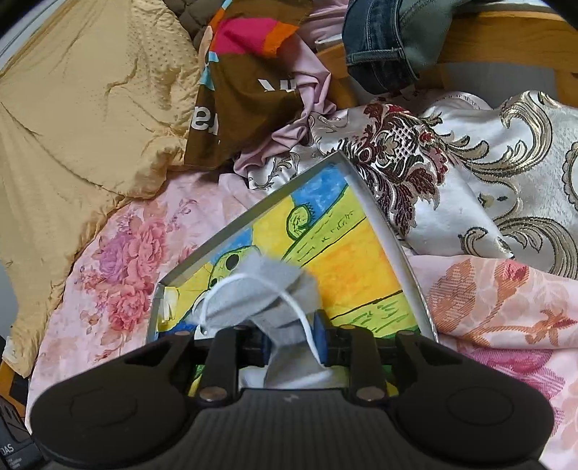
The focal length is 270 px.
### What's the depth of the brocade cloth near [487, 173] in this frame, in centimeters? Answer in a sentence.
From the viewpoint of this photo, the brocade cloth near [487, 173] is 15.5 centimeters away.

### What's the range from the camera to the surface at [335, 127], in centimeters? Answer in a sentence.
Measured from the camera, the surface at [335, 127] is 35.8 centimeters away.

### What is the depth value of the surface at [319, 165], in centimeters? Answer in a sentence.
From the lens, the surface at [319, 165] is about 29.8 centimeters away.

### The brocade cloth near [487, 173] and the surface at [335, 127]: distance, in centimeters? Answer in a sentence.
As the crow flies, the brocade cloth near [487, 173] to the surface at [335, 127] is 25.2 centimeters.

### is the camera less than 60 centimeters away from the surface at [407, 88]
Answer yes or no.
yes

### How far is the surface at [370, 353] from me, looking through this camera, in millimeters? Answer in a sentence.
Along the camera's viewing axis, the surface at [370, 353] is 78 millimeters out.

